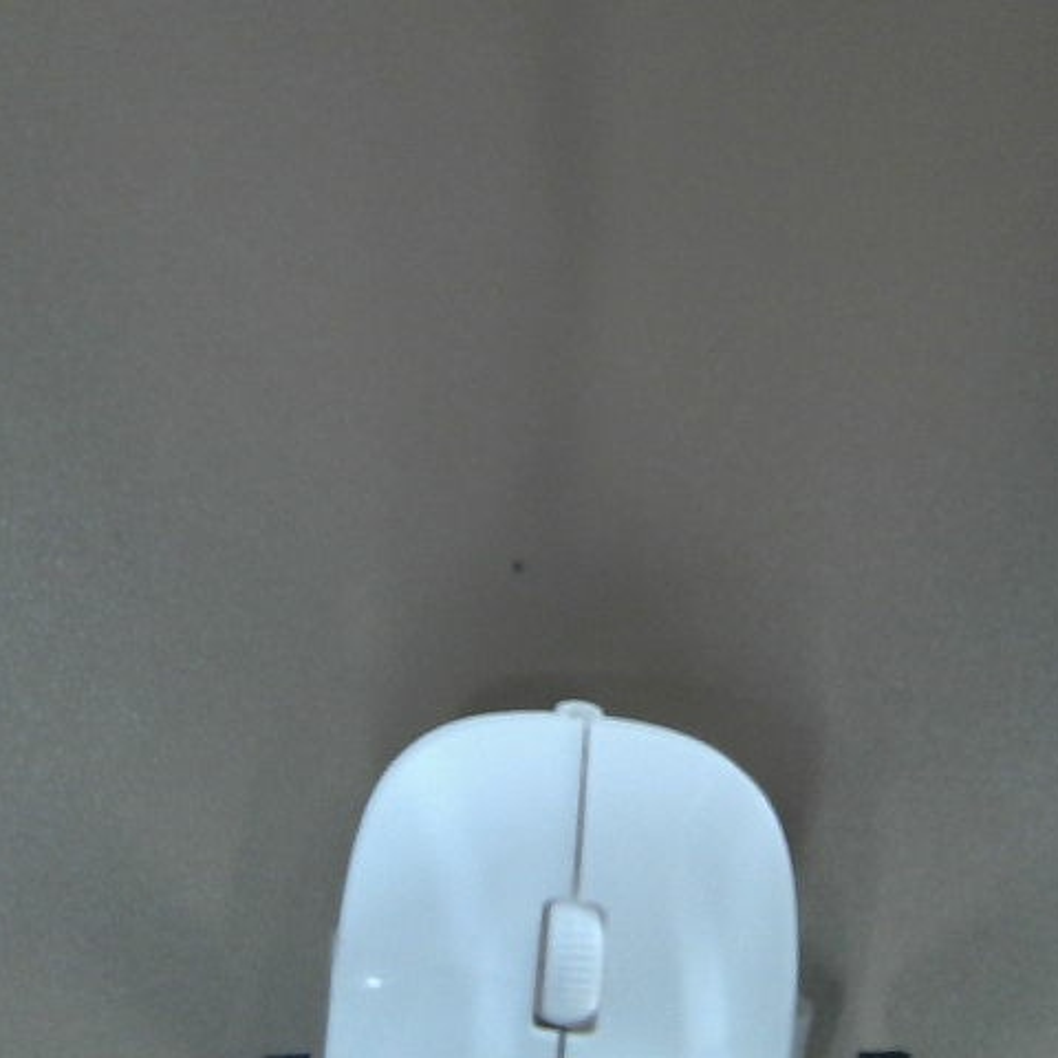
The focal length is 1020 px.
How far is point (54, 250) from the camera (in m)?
0.13
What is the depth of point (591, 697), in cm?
14.7
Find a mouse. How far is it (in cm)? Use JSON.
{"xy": [574, 882], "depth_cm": 13.5}
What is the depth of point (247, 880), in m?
0.16
